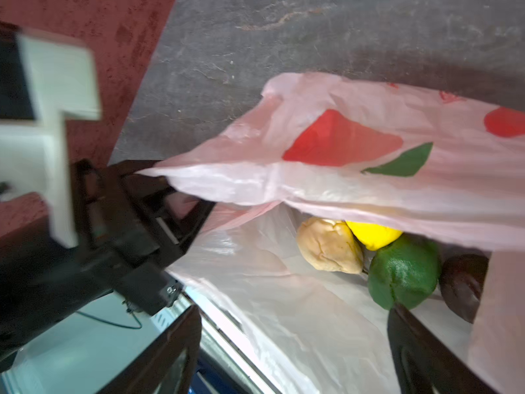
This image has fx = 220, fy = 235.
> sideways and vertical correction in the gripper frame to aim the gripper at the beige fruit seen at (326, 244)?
Right 4.3 cm, down 7.7 cm
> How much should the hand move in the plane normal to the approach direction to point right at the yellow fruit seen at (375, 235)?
Right 9.3 cm, down 6.0 cm
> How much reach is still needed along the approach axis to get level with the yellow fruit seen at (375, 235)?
13.1 cm
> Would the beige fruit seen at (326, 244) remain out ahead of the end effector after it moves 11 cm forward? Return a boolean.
True
